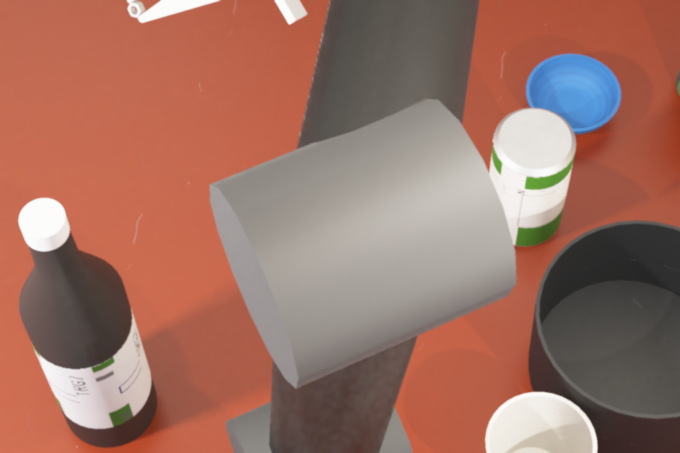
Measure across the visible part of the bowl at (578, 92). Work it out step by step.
Real size ≈ 8.1 cm
Edge pixels: (536, 67), (614, 114)
Size in pixels = √((614 - 536)² + (114 - 67)²) = 91 px
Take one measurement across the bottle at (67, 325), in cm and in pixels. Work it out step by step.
Real size ≈ 7.3 cm
Edge pixels: (30, 338), (129, 305)
Size in pixels = √((129 - 30)² + (338 - 305)²) = 104 px
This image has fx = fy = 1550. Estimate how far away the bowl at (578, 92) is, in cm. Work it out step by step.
Distance = focal length · real size / size in pixels = 1550 · 8.1 / 91 = 138.0 cm
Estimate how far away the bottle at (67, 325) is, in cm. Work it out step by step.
Distance = focal length · real size / size in pixels = 1550 · 7.3 / 104 = 108.8 cm
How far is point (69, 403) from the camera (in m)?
1.17
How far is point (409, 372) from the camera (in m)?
1.27
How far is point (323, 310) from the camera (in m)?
0.61
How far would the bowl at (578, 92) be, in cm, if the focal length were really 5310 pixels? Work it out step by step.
Distance = focal length · real size / size in pixels = 5310 · 8.1 / 91 = 472.6 cm
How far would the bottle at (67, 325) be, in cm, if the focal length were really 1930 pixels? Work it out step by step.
Distance = focal length · real size / size in pixels = 1930 · 7.3 / 104 = 135.5 cm
